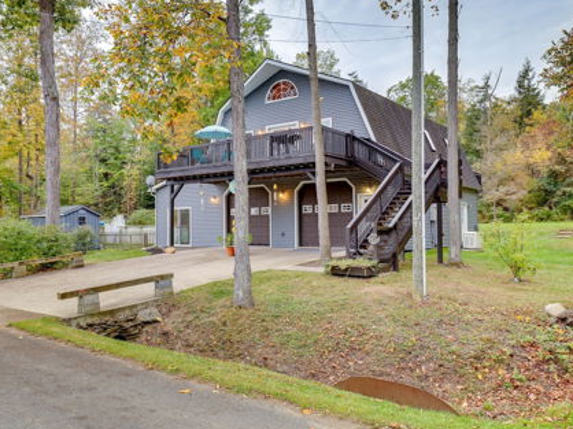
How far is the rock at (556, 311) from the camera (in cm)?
611.5
